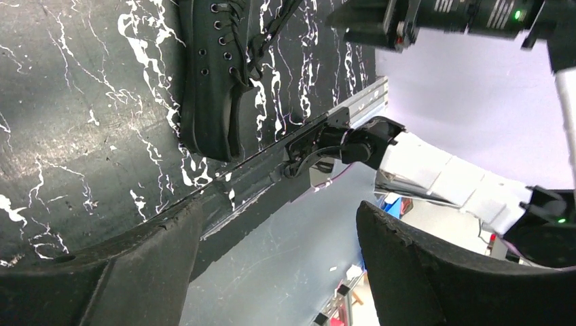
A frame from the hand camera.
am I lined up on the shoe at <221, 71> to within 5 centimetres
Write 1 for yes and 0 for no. 0
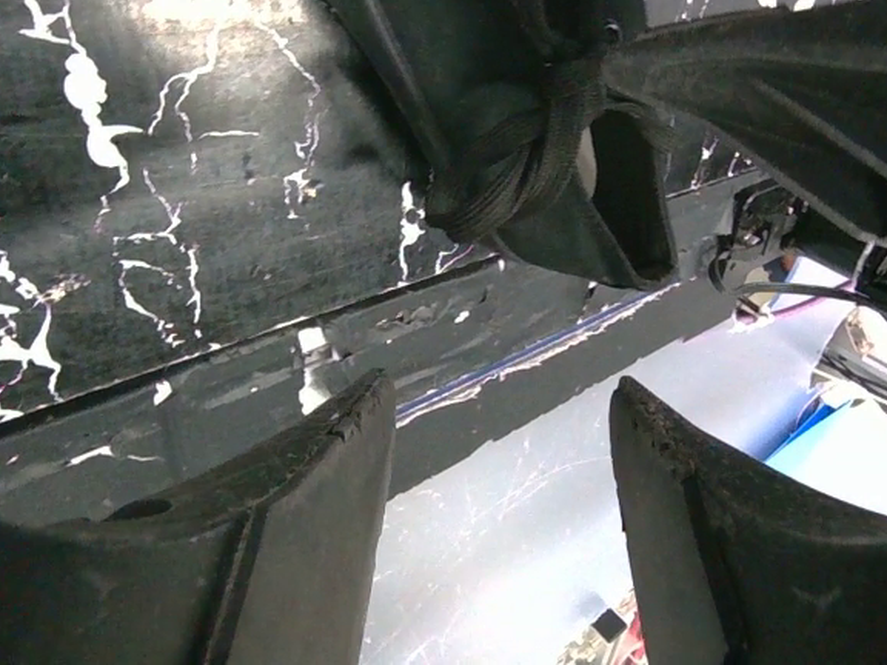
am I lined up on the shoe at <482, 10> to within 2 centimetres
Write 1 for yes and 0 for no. 0
